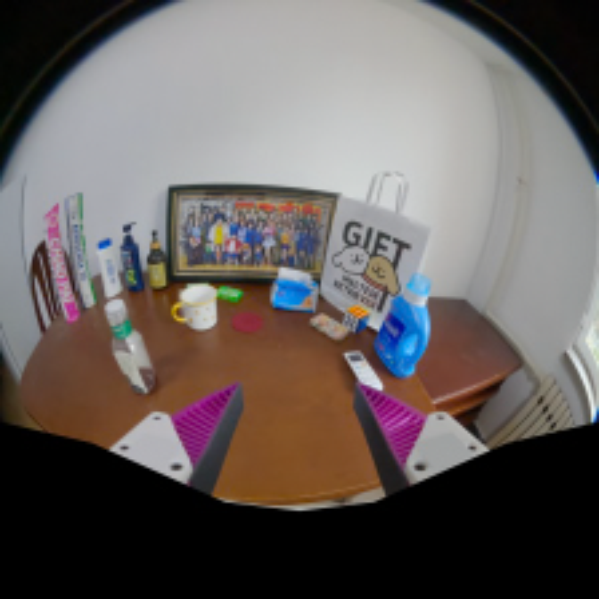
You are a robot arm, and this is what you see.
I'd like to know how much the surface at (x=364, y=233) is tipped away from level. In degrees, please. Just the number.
88
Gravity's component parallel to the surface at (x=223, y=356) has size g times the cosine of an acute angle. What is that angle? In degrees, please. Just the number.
90
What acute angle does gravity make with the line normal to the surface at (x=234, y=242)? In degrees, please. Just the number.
79
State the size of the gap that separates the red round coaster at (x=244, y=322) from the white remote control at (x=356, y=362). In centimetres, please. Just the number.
23.4
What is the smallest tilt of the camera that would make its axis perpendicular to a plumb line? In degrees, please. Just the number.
31
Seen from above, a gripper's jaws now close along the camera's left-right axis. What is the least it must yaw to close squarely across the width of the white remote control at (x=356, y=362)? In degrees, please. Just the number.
19
